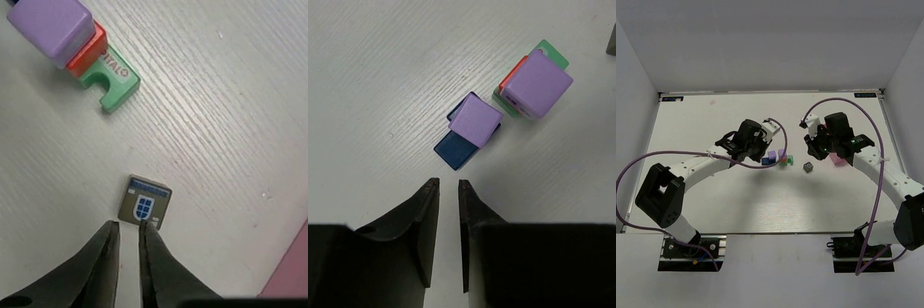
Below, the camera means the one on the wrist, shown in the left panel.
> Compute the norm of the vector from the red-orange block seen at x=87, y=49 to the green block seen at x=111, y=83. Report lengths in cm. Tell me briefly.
Looks like 3.6 cm.
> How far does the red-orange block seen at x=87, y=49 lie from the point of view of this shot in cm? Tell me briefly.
22.2 cm, roughly.
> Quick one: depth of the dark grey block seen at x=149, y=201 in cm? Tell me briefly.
About 25.7 cm.
